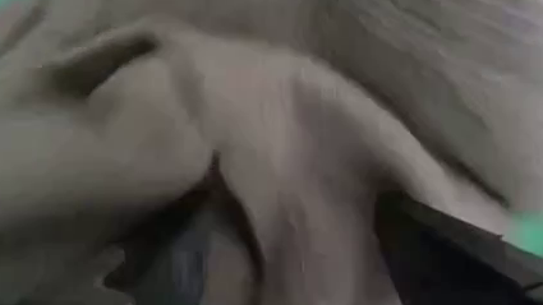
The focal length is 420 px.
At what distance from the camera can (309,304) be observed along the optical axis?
4.34 inches

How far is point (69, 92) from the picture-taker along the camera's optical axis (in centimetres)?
11.6

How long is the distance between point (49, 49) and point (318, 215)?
0.303 ft

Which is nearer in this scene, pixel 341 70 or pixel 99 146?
pixel 99 146

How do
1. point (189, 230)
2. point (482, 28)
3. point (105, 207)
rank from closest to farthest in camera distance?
point (189, 230) → point (105, 207) → point (482, 28)

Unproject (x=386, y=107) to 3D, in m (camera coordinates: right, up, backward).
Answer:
(0.035, 0.014, -0.126)

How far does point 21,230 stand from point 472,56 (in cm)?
13.3

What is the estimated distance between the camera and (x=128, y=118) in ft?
0.35

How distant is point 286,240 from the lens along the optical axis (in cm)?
11.0

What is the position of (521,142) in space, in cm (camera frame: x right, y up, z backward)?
(7.6, 0.3, -12.5)

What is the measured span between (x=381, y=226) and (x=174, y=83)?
0.218 feet

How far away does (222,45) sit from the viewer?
12.0 centimetres

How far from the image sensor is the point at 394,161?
4.44 inches

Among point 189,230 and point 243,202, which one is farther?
point 243,202

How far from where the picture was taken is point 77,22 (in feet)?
0.40

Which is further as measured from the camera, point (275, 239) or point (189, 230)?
point (275, 239)

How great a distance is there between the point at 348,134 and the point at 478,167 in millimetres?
44

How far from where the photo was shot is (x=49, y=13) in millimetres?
123

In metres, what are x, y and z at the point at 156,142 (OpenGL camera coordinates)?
(-0.029, 0.003, -0.105)

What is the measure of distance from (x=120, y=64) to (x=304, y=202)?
65mm

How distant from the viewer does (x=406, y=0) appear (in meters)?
0.12

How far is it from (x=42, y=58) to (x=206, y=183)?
62mm

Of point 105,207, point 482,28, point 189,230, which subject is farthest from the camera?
point 482,28
